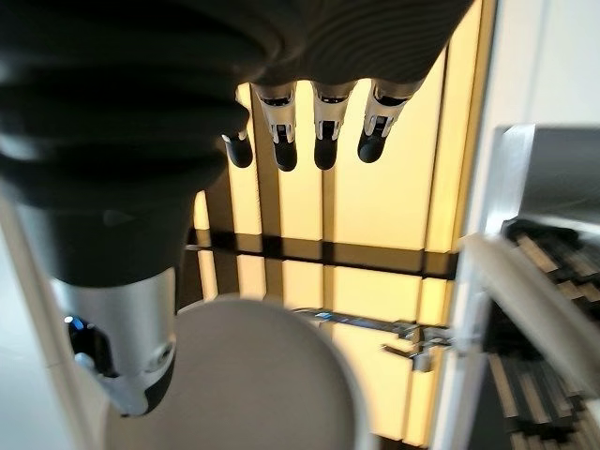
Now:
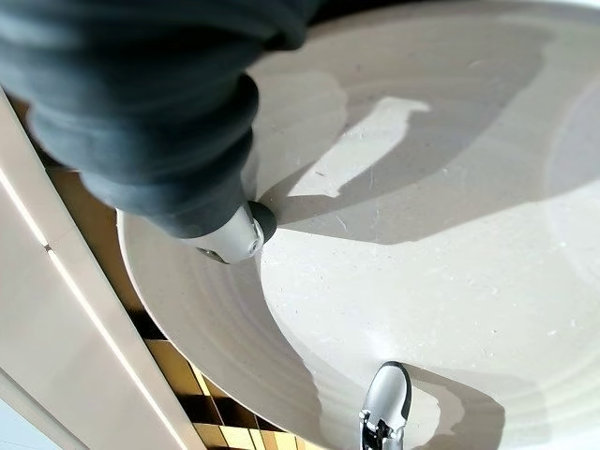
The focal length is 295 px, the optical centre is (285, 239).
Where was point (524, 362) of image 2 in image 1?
out of view
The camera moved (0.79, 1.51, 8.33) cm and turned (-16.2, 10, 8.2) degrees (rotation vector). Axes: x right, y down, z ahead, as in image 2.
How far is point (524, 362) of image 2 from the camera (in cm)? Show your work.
Match in image 1: out of view, so can't triangulate
Estimated depth ≈ 11.8 cm
